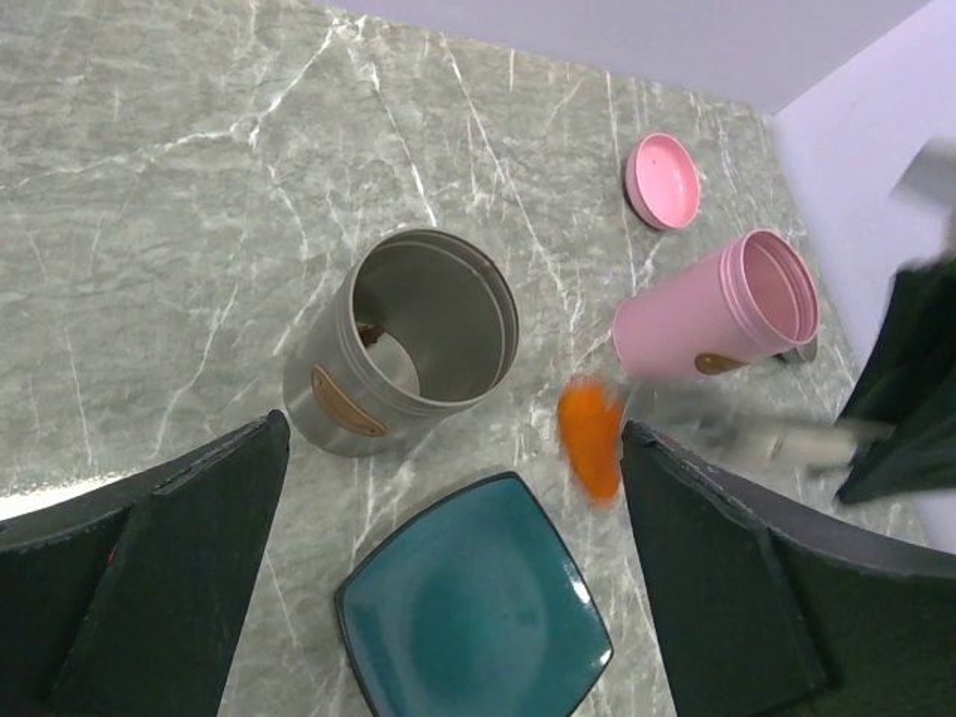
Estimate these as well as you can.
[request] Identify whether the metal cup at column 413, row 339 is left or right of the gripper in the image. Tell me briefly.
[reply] Left, judging by the image.
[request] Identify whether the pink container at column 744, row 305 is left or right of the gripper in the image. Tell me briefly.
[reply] Right, judging by the image.
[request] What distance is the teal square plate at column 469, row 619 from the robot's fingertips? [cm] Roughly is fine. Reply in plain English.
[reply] About 32 centimeters from the teal square plate at column 469, row 619.
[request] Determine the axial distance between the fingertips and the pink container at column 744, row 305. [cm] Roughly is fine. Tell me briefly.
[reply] Roughly 26 centimeters.
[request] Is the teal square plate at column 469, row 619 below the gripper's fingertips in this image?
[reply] Yes.
